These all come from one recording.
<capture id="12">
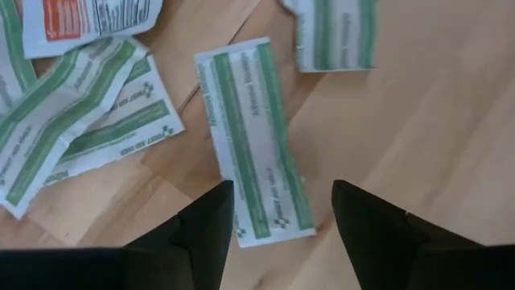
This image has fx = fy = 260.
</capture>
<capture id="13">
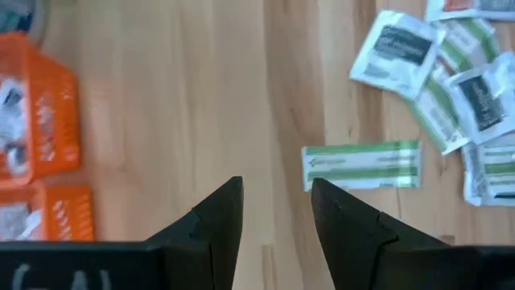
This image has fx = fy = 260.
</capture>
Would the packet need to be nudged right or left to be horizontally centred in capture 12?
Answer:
Right.
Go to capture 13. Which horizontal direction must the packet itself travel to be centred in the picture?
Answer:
Left.
